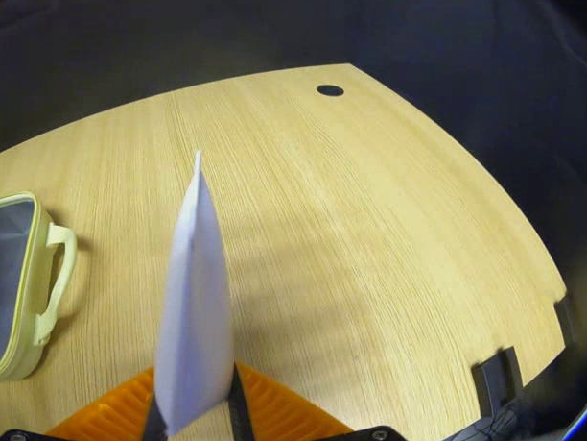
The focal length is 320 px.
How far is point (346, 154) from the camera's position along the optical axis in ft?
1.556

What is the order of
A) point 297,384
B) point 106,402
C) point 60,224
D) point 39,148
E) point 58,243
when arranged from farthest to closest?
point 39,148 > point 60,224 > point 58,243 > point 297,384 > point 106,402

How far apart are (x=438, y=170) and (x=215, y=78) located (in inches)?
19.16

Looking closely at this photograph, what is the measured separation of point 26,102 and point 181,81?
33.6 cm

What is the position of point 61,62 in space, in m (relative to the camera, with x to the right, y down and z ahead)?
(-0.388, -0.350, 0.378)

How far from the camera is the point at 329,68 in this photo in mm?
674

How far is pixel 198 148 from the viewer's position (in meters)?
0.473

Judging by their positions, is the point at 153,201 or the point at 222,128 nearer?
the point at 153,201

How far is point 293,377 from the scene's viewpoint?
26.5cm

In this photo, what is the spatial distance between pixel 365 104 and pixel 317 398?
0.569m

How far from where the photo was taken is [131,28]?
0.394m

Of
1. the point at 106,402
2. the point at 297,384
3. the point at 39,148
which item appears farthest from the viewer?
the point at 39,148

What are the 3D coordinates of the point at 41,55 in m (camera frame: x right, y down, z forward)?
(-0.408, -0.361, 0.337)

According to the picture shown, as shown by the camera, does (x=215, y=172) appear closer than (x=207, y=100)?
Yes

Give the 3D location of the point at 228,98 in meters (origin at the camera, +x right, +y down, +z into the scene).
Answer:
(-0.114, -0.282, 0.574)

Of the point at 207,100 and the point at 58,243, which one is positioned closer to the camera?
the point at 58,243

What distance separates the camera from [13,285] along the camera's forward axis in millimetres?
277

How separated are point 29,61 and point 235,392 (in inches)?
25.19

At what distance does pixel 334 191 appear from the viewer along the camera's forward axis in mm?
423

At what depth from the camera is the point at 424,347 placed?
11.47 inches

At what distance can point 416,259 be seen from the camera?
0.361 metres

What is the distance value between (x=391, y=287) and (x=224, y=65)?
1.840 ft

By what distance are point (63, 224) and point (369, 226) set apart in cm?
43.5
